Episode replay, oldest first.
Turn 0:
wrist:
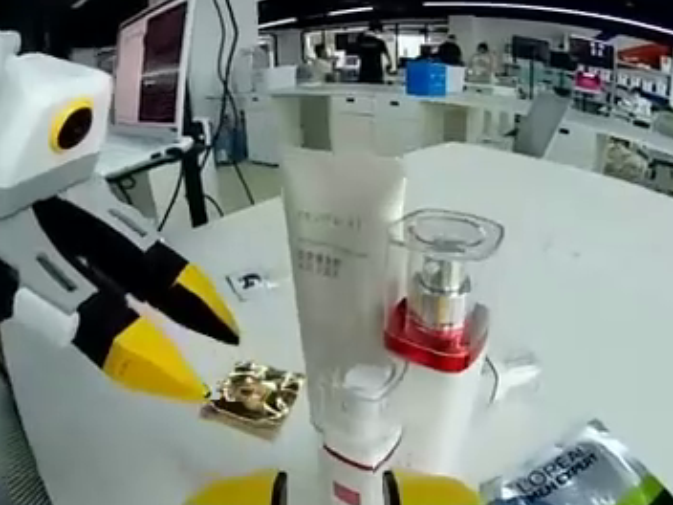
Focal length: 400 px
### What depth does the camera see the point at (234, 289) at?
approximately 1.4 feet

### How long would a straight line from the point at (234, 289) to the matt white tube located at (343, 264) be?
approximately 0.9 feet

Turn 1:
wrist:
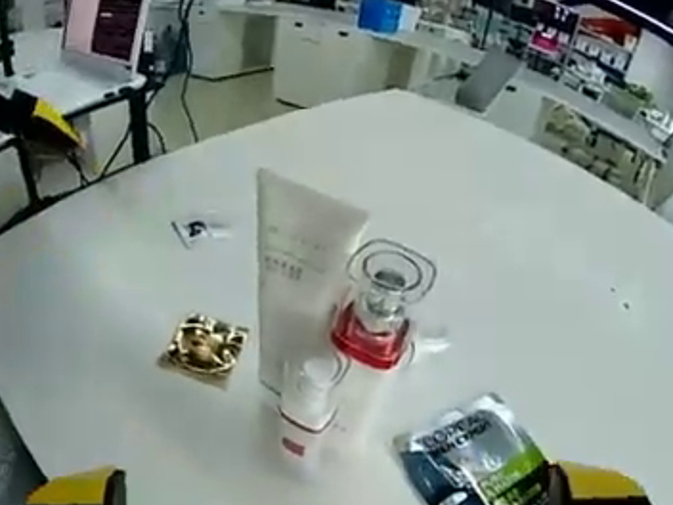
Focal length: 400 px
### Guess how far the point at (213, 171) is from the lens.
approximately 1.9 feet

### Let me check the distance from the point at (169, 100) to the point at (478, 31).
approximately 12.3 feet

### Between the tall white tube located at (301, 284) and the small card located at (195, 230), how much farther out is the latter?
approximately 0.8 feet

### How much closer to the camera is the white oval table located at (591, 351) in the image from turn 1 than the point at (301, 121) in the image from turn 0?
11.0 feet

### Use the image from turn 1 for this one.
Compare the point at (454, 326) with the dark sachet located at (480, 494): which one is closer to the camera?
the dark sachet located at (480, 494)

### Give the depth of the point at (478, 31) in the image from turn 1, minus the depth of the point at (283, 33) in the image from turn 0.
-3.0 feet

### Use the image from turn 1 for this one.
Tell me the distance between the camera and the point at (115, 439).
approximately 0.8 feet

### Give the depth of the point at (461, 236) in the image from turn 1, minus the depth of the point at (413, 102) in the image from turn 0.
-6.6 feet

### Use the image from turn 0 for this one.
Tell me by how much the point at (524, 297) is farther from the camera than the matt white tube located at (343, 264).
approximately 0.7 feet

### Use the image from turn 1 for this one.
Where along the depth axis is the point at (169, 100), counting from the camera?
approximately 9.3 feet

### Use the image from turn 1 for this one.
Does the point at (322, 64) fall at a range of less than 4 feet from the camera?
no

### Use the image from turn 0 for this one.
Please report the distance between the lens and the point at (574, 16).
approximately 13.5 feet

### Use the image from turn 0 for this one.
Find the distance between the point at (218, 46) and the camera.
approximately 12.2 feet

